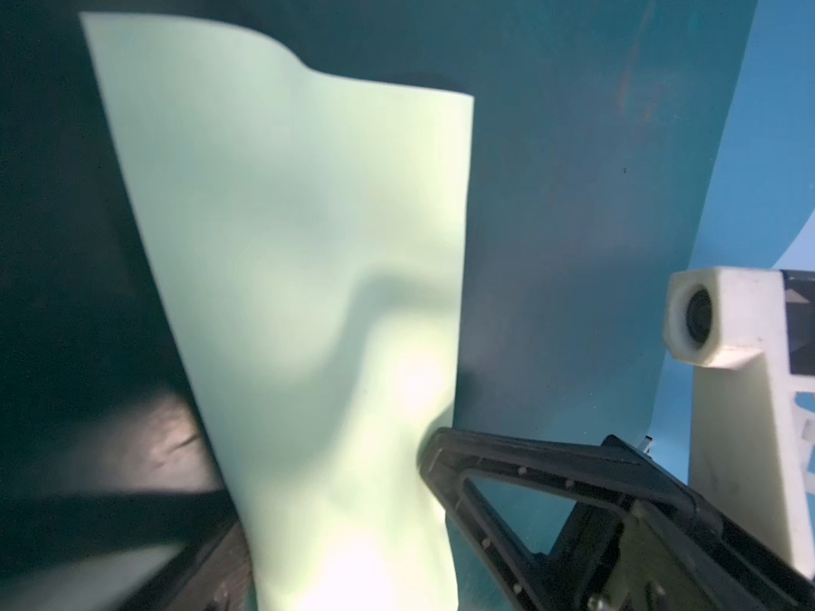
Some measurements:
the paper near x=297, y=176 distance (gripper tips) - 8 centimeters.
